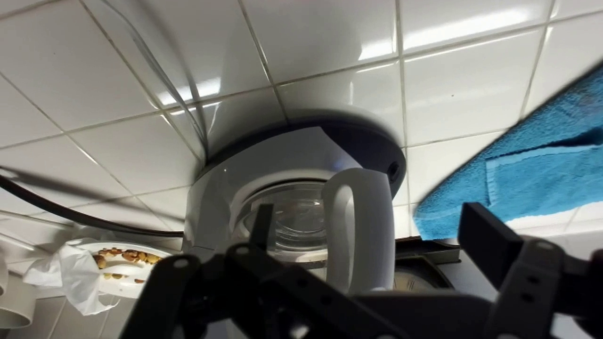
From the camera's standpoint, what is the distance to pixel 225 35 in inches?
10.61

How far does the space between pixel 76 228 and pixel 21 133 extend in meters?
0.171

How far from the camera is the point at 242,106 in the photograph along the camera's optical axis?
0.323 m

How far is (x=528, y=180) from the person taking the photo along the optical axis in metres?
0.396

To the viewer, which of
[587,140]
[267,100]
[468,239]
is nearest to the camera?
[468,239]

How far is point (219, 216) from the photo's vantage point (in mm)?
327

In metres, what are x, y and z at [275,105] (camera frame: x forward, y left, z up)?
(0.323, 0.027, 0.063)

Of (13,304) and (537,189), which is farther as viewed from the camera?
(13,304)

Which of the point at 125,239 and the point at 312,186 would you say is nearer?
the point at 312,186

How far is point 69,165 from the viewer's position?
0.384 m

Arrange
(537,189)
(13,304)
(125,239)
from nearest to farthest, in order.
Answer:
(537,189) → (125,239) → (13,304)

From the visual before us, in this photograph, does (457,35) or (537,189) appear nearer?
(457,35)

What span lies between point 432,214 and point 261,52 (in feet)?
0.968

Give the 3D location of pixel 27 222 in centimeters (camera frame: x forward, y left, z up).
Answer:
(47.2, 37.8, -6.9)

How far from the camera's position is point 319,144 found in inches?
12.29

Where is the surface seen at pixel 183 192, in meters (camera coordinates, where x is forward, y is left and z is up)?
(0.425, 0.149, -0.025)

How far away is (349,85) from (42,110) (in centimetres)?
28.7

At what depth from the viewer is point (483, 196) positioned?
42.5cm

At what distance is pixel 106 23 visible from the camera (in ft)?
0.857

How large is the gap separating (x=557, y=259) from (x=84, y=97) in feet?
1.178

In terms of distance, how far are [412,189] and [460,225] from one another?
0.888ft

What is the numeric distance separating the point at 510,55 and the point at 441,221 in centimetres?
24.8

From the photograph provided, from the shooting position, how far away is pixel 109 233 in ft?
1.558
